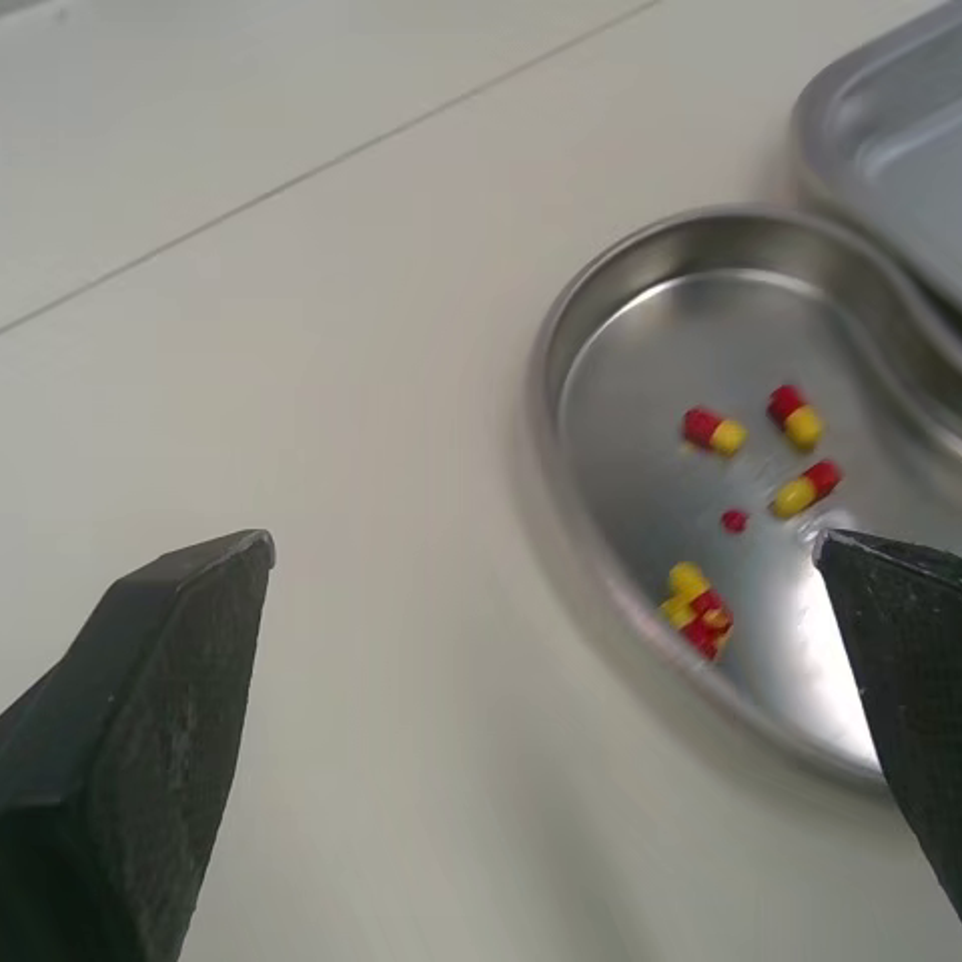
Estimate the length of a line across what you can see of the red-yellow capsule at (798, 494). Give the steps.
True span ≈ 2.0 cm
Opposite edges: (774, 512), (837, 469)
Span in the image = √((837 − 774)² + (512 − 469)²) = 76 px
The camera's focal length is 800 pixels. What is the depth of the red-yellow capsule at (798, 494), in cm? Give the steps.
Distance = focal length × true span / span in the image = 800 × 2.0 / 76 = 21.1 cm
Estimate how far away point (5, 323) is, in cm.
30.4
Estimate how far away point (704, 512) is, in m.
0.210
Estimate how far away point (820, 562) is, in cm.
10.3
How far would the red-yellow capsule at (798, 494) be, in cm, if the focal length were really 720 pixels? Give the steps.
Distance = focal length × true span / span in the image = 720 × 2.0 / 76 = 18.9 cm
